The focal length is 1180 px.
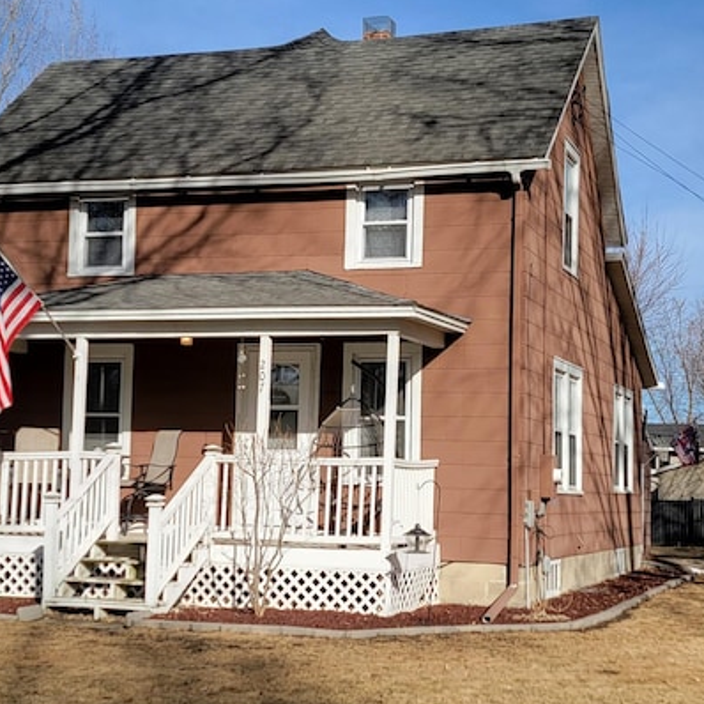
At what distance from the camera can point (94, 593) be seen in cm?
1160

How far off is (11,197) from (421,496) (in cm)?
679

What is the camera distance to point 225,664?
8.76 meters

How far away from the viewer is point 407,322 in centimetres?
1208

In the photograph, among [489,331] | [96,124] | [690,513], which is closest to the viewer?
[489,331]

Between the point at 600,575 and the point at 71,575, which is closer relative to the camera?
the point at 71,575

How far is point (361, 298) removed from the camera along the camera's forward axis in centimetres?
1217

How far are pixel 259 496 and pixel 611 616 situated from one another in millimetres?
3800

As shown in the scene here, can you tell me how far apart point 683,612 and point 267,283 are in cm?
586

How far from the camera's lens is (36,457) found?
1248cm

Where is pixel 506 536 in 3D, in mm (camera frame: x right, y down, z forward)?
(1676, 2000, 12766)

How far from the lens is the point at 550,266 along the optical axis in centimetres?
1442

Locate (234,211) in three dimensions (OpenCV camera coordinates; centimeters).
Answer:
(-144, -173, 1455)

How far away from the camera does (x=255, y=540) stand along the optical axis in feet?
37.3

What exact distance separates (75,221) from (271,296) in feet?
12.8

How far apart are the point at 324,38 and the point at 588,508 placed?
7.86m

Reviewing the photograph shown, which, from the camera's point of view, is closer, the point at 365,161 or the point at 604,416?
the point at 365,161

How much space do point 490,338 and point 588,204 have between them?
15.3ft

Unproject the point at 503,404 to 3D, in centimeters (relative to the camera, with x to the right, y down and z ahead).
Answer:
(167, 57, 1301)

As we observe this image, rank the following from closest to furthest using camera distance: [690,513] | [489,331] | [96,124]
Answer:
[489,331] < [96,124] < [690,513]

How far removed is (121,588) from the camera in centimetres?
1164

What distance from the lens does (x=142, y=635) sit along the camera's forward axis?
1021 cm
